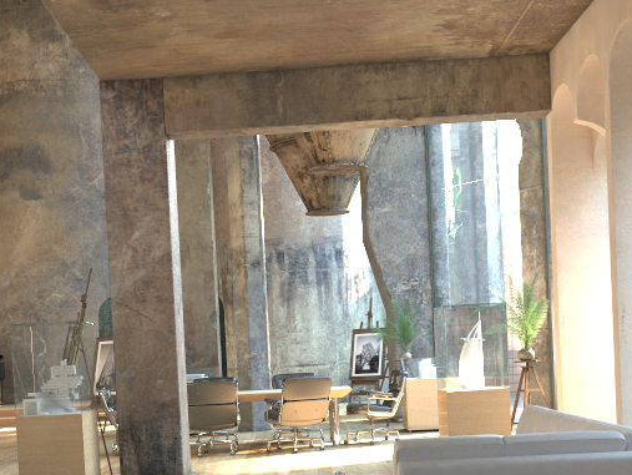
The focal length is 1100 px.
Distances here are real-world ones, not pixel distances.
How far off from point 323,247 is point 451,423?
13914 millimetres

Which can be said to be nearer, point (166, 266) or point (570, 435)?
point (570, 435)

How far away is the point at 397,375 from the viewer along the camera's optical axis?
44.5ft

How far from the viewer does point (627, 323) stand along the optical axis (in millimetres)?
8644

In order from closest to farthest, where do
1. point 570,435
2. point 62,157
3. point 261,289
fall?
1. point 570,435
2. point 261,289
3. point 62,157

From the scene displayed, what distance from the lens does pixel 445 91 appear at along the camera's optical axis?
35.2ft

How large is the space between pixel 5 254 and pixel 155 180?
47.2 ft

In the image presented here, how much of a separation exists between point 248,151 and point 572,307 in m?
7.45

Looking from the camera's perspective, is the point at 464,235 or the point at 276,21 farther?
the point at 464,235

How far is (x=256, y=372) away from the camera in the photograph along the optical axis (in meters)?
16.5

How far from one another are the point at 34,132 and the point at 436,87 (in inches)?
605

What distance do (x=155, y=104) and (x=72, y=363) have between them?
44657 millimetres

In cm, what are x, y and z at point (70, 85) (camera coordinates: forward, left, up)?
(2457, 542, 332)

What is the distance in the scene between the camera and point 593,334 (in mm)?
10566

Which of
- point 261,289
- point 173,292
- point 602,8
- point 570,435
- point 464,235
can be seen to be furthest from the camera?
point 464,235

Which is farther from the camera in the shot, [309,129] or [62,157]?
[62,157]

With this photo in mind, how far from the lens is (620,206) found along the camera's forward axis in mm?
8736

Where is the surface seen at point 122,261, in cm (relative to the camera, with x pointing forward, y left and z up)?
(1052, 186, -23)

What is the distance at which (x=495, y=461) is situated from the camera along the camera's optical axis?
5.10 metres

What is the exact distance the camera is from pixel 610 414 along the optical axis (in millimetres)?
10493

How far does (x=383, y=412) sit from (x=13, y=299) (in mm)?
12997

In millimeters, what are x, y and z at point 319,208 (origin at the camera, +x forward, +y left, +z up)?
(19853, -57, 488)

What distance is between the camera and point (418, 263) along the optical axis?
17.0 meters
